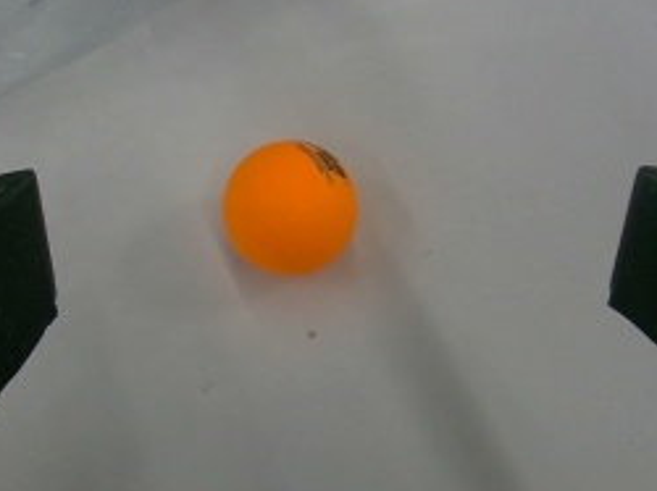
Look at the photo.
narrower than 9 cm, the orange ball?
Yes

